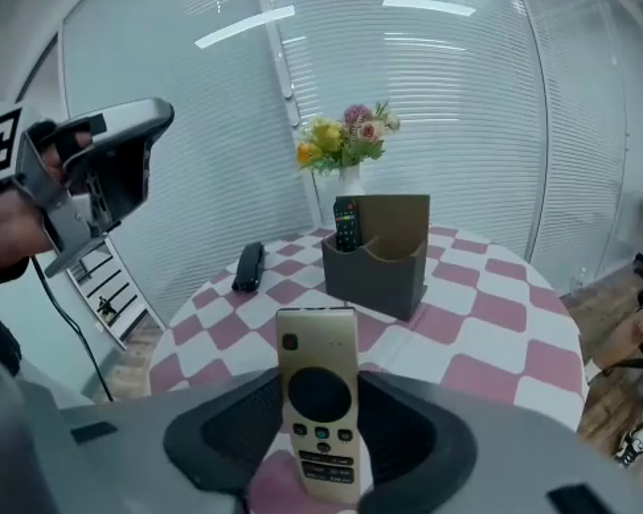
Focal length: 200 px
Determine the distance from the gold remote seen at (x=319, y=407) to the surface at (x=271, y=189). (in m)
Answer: around 0.724 m
